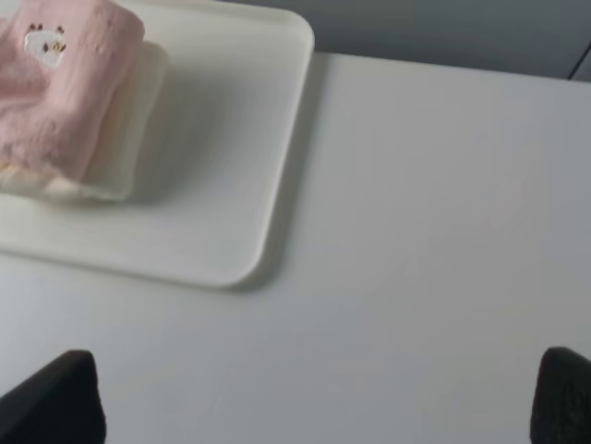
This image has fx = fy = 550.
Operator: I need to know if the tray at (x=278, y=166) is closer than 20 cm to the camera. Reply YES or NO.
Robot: NO
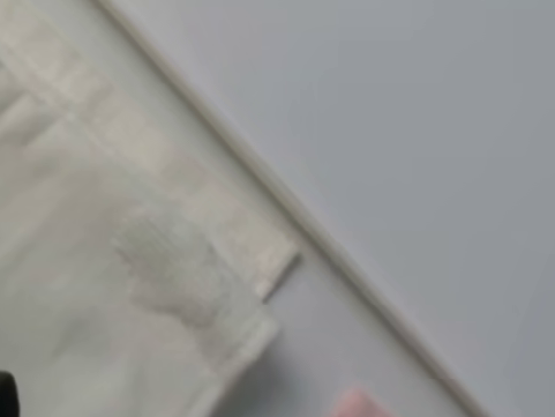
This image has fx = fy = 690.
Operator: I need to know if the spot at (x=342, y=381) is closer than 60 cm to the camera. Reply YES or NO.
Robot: YES
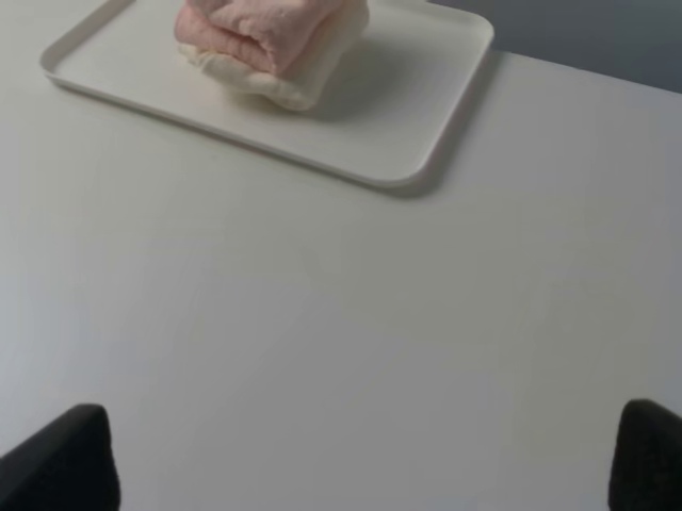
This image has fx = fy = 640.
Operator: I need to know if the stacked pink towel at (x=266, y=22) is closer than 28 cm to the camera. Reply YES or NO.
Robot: NO
